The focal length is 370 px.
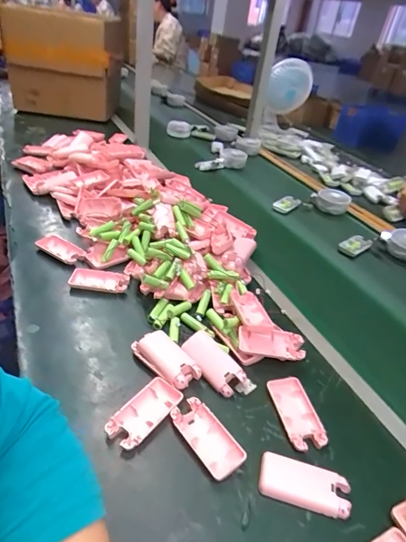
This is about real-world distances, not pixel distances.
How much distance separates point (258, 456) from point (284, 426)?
4.9cm

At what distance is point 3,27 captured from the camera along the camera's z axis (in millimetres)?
1304

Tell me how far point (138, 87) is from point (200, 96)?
0.97 m

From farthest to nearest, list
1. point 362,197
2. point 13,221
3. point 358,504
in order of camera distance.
point 362,197, point 13,221, point 358,504

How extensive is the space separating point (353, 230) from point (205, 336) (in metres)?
0.58

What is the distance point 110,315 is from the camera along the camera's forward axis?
1.924 ft

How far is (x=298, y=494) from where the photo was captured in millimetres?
386

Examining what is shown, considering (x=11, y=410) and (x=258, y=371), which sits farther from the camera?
(x=258, y=371)

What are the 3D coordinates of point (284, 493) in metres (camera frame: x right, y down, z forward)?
(0.085, 0.233, 0.388)

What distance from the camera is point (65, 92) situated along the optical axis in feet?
4.36

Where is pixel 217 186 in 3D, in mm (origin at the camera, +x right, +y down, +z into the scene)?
(47, -264, 1160)

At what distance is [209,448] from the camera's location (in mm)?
421

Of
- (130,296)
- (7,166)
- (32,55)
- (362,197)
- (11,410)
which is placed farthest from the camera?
(32,55)

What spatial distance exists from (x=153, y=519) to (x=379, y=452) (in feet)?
0.88

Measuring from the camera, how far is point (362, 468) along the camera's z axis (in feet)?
1.39

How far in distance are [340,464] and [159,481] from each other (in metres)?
0.21

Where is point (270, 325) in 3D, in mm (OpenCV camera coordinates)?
(99, 80, 547)

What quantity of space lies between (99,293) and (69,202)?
31.9 centimetres

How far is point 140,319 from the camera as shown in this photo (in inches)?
23.20

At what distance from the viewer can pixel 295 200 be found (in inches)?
41.06

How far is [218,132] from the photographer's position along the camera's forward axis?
1589 mm

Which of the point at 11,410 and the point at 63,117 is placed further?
the point at 63,117

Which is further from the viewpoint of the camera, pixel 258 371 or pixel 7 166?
pixel 7 166
